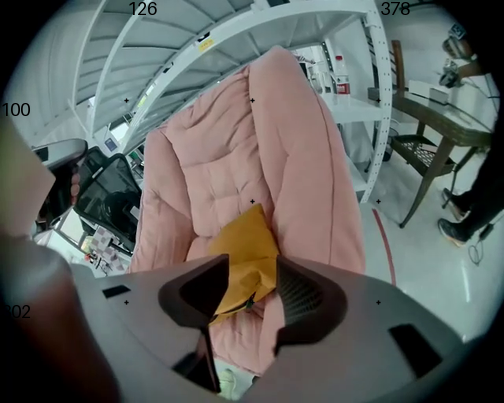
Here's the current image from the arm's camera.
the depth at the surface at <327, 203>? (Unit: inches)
5.1

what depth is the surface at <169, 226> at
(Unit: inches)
15.0

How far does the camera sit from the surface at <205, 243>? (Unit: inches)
17.2

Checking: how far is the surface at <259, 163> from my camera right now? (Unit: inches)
12.4

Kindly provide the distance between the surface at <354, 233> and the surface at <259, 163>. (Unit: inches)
10.6

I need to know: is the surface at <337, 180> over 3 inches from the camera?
Yes

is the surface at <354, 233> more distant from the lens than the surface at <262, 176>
No

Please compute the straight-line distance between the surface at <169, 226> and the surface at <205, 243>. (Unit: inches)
6.0

